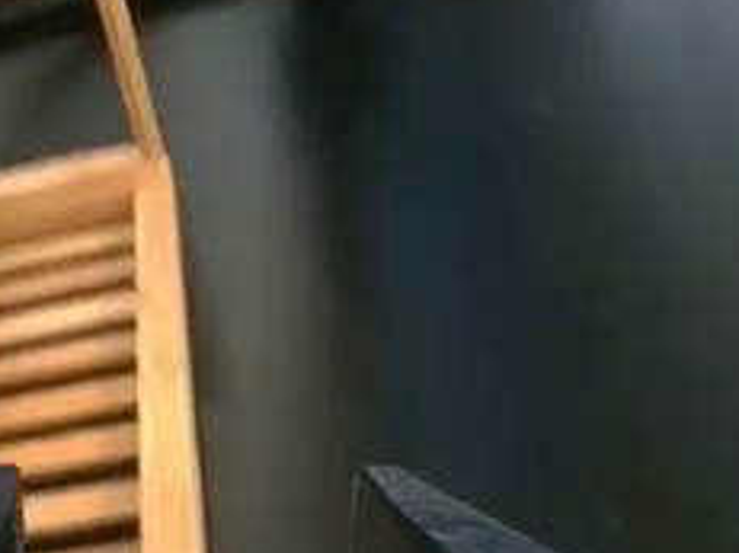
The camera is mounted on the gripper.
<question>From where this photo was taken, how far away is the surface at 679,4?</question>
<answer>Close to 532 mm.</answer>
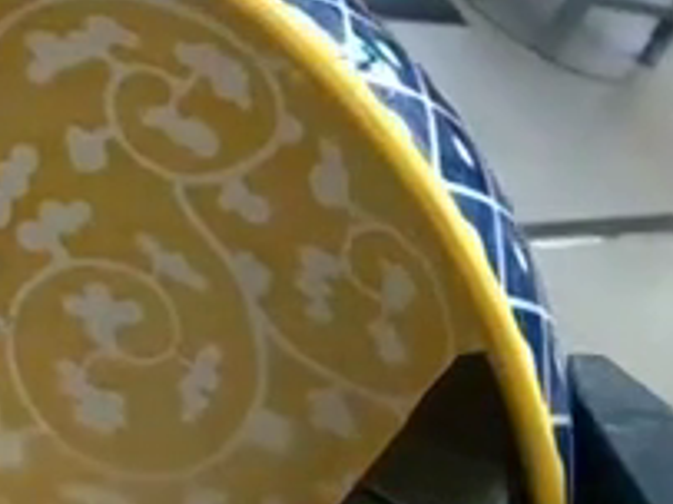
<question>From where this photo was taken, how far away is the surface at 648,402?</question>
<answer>Close to 90 mm.</answer>
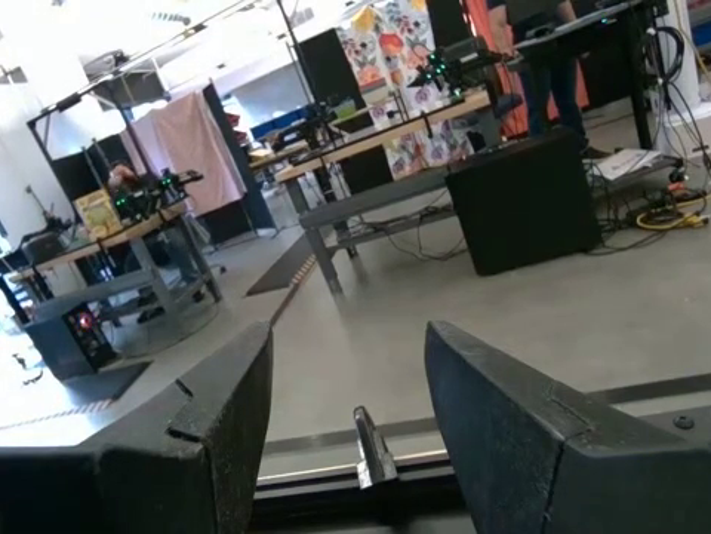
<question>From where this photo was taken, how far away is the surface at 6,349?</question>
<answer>Close to 4289 mm.</answer>
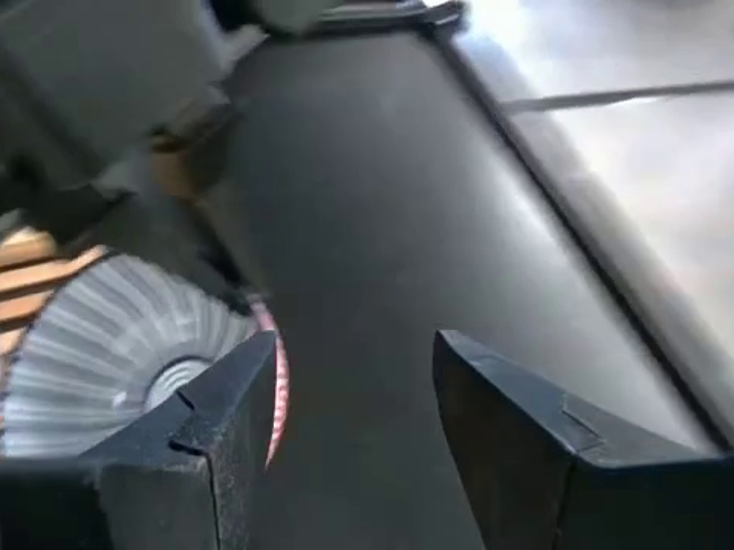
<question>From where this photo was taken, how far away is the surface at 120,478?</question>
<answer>Close to 37 mm.</answer>
